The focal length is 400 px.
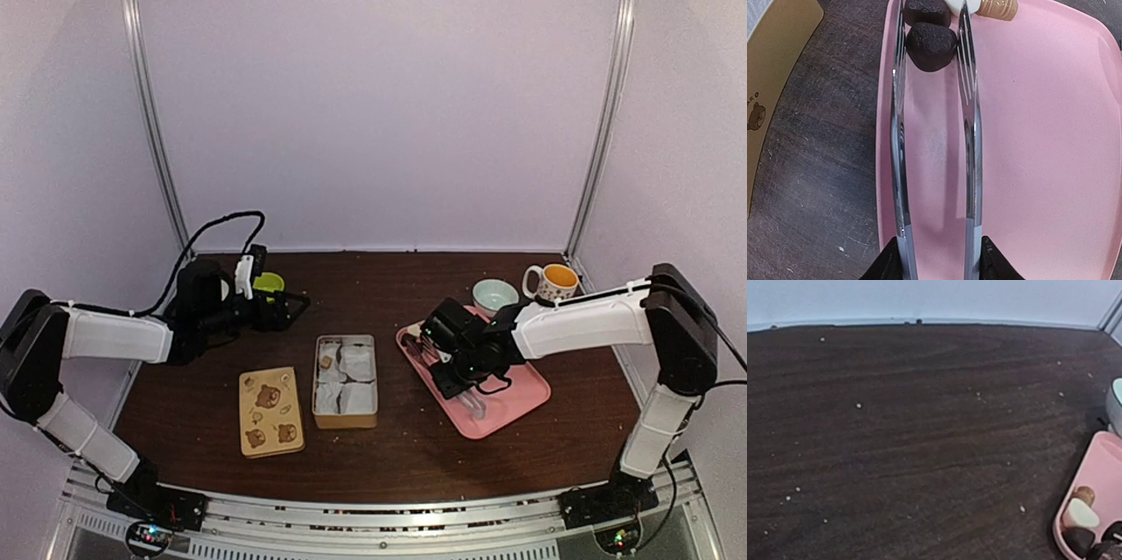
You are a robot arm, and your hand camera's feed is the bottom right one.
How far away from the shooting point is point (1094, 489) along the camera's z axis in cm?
39.3

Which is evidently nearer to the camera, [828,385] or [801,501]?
[801,501]

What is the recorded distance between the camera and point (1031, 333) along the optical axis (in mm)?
624

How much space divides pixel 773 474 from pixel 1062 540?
0.787ft

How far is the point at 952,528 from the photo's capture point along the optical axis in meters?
0.31

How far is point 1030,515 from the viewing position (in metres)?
0.34

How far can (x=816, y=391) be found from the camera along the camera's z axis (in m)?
0.37

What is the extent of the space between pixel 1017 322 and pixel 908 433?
357 millimetres

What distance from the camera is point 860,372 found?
409mm

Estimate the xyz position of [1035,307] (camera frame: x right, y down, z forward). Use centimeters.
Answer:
(17.3, -20.1, 67.3)

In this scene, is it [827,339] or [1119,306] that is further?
[1119,306]

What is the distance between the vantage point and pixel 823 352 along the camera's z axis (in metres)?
0.41

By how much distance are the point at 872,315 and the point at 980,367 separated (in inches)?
6.22

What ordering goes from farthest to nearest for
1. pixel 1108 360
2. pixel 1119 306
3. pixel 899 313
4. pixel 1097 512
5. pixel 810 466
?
pixel 1119 306
pixel 1108 360
pixel 899 313
pixel 1097 512
pixel 810 466

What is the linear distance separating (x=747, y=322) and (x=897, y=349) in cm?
17.9

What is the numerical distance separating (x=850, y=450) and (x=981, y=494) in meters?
0.12

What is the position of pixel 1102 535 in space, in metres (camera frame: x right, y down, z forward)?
(0.150, 0.104, 0.324)

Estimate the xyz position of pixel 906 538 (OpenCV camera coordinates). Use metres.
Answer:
(-0.022, 0.087, 0.287)

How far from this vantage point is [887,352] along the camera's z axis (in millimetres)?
450

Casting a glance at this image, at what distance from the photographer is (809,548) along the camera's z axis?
257 mm

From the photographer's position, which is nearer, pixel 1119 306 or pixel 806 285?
pixel 806 285

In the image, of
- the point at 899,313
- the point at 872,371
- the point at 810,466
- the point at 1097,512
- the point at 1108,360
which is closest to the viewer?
the point at 810,466

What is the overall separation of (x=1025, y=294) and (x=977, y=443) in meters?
0.35
